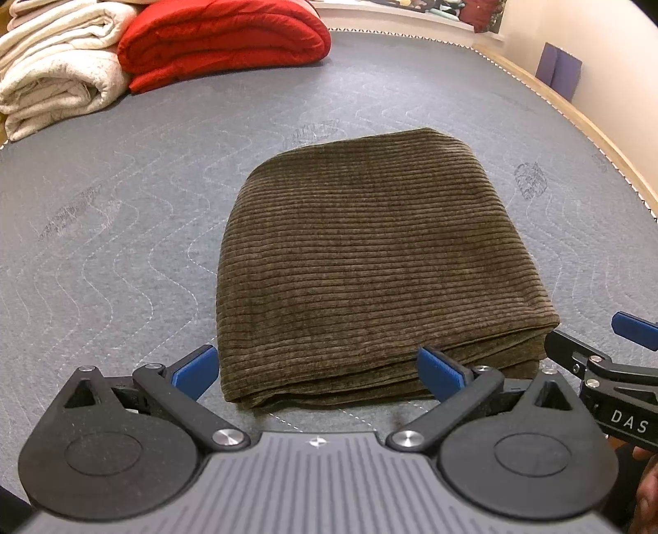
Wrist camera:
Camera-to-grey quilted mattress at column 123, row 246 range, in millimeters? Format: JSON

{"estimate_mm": 273}

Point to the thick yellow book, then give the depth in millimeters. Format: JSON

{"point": null, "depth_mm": null}

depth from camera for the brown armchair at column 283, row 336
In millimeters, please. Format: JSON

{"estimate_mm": null}

